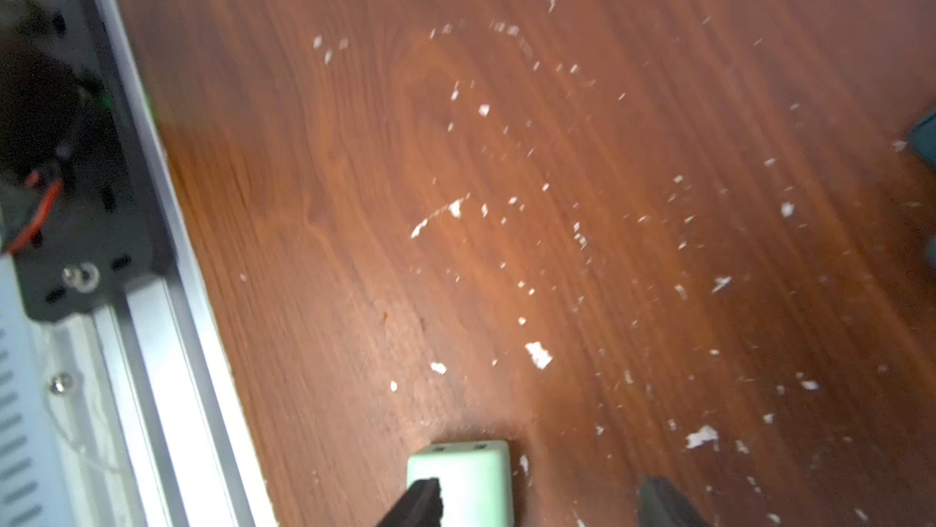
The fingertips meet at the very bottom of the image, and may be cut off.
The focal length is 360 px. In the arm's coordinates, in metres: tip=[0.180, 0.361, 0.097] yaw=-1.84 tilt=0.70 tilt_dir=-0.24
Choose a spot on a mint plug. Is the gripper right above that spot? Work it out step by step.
Mint plug: pixel (474, 494)
Spot straight below the gripper: (535, 452)
Gap right in the image ≈ -0.025 m
Gap up in the image ≈ -0.011 m
Image right, in the arm's axes = (cos(yaw), sin(yaw)) = (cos(-1.84), sin(-1.84)) = (-0.266, -0.964)
Image up, in the arm's axes = (-sin(yaw), cos(yaw)) = (0.964, -0.266)
Move = gap right × image right + gap up × image up = -0.025 × (-0.266, -0.964) + (-0.011) × (0.964, -0.266) = (-0.004, 0.027) m
Target = tip + move = (0.180, 0.361) + (-0.004, 0.027) = (0.176, 0.388) m
Distance to move = √((-0.004)² + 0.027²) = 0.027 m
Lined up (within 0.02 m)? 0.027 ≥ 0.02, so no
